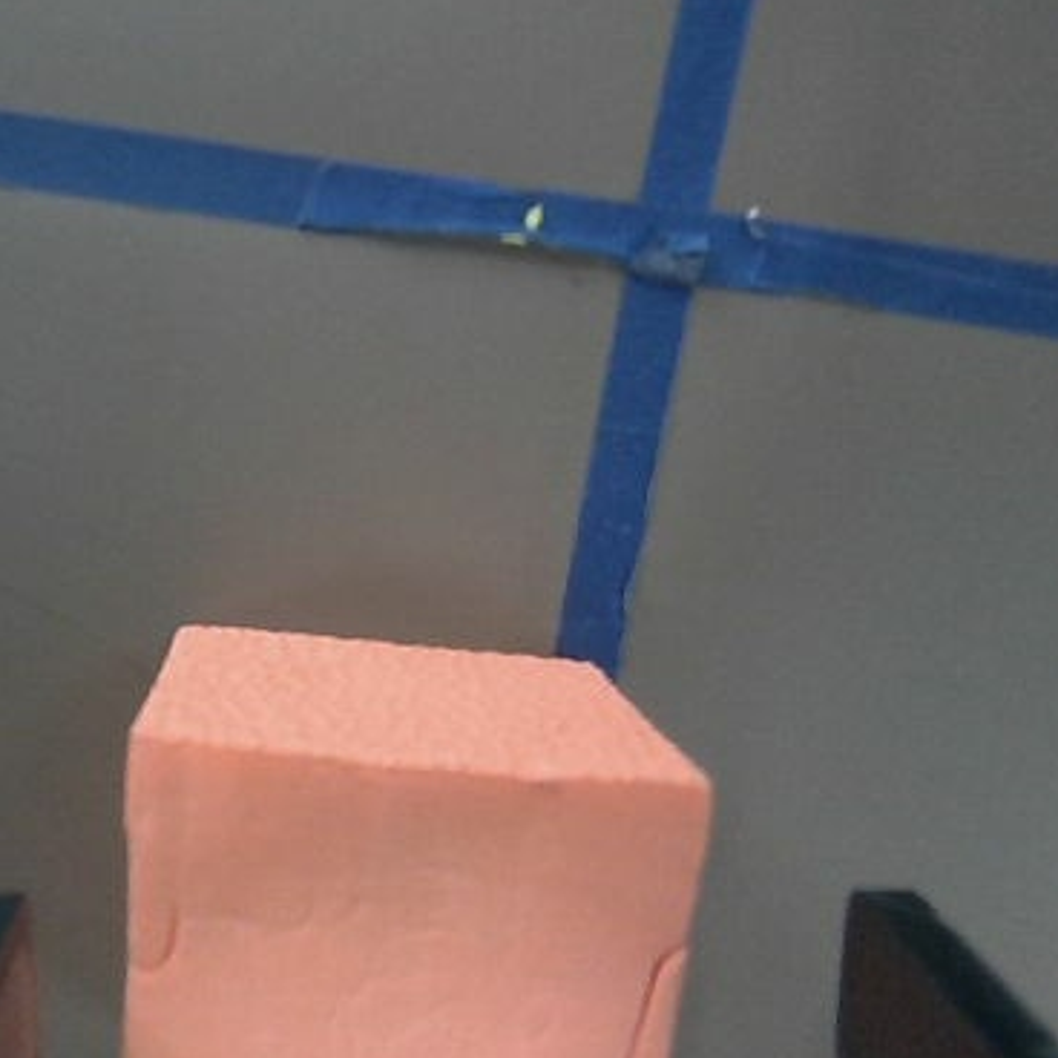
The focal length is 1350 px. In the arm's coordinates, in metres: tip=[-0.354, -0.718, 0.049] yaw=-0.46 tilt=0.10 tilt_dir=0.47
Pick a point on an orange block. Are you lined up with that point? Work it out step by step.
Orange block: at (401, 987)
Going straight down, the gripper lands at: (433, 931)
Gap right in the picture ~ -0.006 m
Gap up in the picture ~ 0.005 m, after correcting for the viewing angle (in raw pixels, the point is below the landing spot)
Picture right, in the arm's axes = (cos(yaw), sin(yaw)) = (cos(-0.46), sin(-0.46)) = (0.896, -0.444)
Picture up, in the arm's axes = (-sin(yaw), cos(yaw)) = (0.444, 0.896)
Move = gap right * picture right + gap up * picture up = -0.006 * (0.896, -0.444) + 0.005 * (0.444, 0.896) = (-0.003, 0.007) m
New position = tip + move = (-0.354, -0.718) + (-0.003, 0.007) = (-0.357, -0.711) m
Length of the move = sqrt((-0.003)**2 + 0.007**2) = 0.008 m
Lined up (within 0.02 m)? 0.008 < 0.02, so yes
